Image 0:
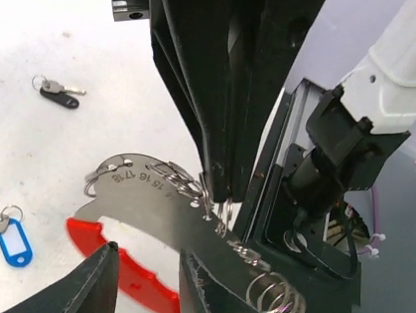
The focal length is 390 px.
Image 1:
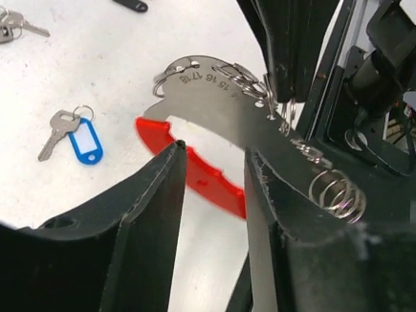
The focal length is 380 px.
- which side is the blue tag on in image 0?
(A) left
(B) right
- A
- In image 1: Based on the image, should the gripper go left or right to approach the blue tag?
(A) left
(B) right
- A
